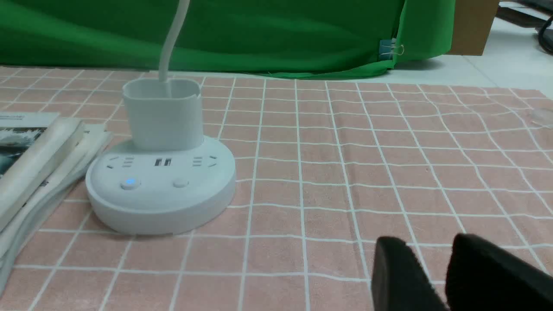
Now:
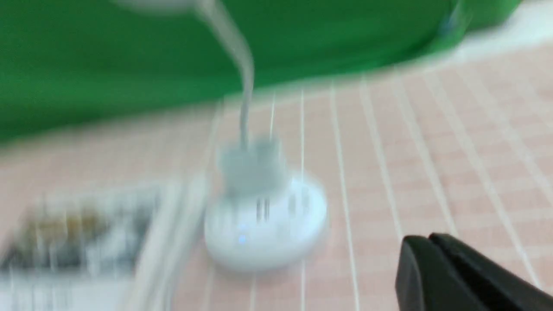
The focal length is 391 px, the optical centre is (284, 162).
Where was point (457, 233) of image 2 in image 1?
[357, 217]
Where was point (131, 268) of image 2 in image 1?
out of view
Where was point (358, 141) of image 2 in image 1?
[279, 128]
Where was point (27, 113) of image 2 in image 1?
out of view
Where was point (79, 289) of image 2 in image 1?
out of view
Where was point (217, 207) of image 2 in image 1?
[109, 152]
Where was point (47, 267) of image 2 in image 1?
out of view
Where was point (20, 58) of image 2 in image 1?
out of view
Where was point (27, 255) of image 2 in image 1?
out of view
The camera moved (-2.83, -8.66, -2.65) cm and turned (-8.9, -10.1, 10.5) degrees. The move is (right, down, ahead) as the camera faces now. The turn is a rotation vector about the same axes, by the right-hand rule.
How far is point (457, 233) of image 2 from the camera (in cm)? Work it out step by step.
Match in image 1: (357, 217)
Lens distortion: small
Corrected for the turn = (357, 217) rotated by (8.9, 10.1, -10.5) degrees = (434, 136)
Disparity in y = 136 − 233 = -97 px
Pixels from centre = 136 − 162 = -26 px
Depth = (focal length × move down − pixels from centre × move ahead) ÷ disparity = (391 × (-8.66) − (-26) × (-2.65)) ÷ (-97) = (-3386.06 − 68.9) ÷ (-97) = -3454.96 ÷ (-97) = 35.6 cm
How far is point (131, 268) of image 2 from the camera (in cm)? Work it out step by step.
Match in image 1: out of view, so can't triangulate
Estimated depth ≈ 36.2 cm
